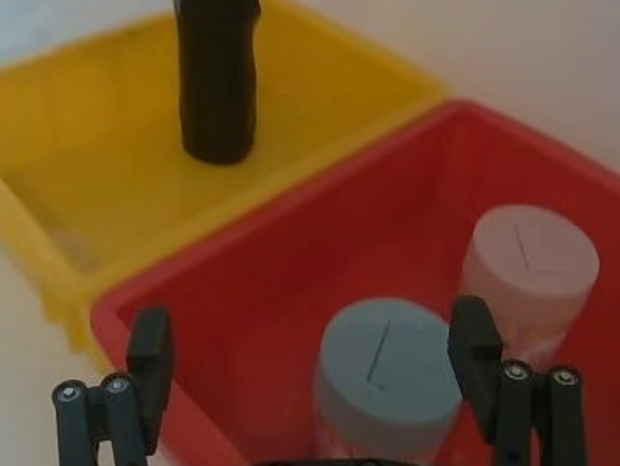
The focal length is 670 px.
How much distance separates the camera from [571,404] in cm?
14.7

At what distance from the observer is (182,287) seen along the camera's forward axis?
29.0cm

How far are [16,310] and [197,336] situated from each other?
107 millimetres

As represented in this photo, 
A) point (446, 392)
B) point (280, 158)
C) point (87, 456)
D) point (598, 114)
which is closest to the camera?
point (87, 456)

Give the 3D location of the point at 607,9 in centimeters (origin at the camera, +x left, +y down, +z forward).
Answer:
(-15.0, -11.3, 33.3)

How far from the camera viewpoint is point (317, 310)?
0.352 meters

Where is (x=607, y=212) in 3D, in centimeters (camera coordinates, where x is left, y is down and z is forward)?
(-15.2, -1.1, 34.8)

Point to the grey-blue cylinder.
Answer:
(385, 378)

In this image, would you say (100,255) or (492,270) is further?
(100,255)

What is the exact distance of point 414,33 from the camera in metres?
0.427

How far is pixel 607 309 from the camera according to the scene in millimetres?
362

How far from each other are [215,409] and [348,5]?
11.46 inches

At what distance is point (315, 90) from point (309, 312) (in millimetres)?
178

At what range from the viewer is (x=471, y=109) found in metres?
0.388

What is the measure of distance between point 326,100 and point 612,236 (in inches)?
7.94

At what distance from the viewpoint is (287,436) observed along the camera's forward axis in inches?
11.96

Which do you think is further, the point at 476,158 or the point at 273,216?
the point at 476,158

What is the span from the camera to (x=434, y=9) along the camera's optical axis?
16.07 inches
